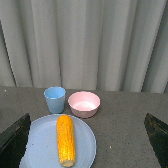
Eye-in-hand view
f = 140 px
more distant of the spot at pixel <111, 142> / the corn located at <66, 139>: the spot at pixel <111, 142>
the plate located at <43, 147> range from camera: 39.4 centimeters
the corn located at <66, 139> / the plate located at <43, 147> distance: 8.3 centimeters
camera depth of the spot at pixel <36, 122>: 44.3 centimeters
